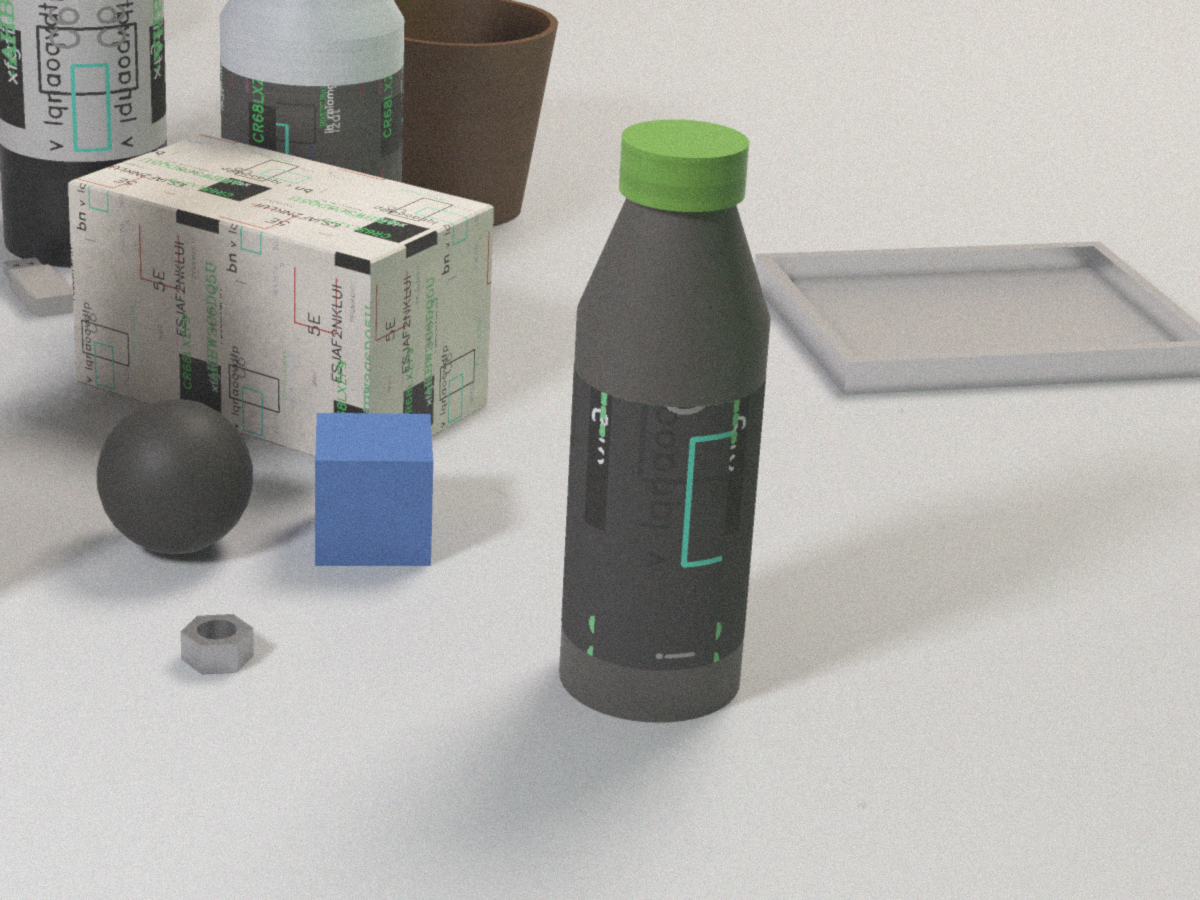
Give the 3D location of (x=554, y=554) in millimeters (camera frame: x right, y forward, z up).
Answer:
(-13, 696, -30)

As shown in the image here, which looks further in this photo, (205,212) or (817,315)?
(817,315)

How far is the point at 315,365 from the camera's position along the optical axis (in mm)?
734

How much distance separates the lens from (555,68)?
3.783 ft

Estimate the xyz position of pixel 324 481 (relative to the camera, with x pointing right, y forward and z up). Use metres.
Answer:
(-0.075, 0.672, -0.009)

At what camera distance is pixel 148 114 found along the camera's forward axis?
876mm

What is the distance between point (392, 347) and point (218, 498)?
8.9 cm

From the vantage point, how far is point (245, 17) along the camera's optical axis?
0.800 m

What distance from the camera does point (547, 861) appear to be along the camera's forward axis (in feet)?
1.825

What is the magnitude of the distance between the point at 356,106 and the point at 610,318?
257mm

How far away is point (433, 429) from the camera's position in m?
0.764

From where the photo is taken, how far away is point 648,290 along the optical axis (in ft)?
1.879

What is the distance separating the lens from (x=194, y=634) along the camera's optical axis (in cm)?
62.6

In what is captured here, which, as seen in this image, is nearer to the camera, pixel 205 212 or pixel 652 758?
pixel 652 758

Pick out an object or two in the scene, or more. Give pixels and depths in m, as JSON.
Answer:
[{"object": "nut", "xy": [217, 643], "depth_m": 0.622}, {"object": "bottle", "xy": [665, 435], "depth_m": 0.582}]

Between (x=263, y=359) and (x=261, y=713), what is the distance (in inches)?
6.49

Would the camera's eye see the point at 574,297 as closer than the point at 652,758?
No

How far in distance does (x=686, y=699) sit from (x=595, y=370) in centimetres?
8.9
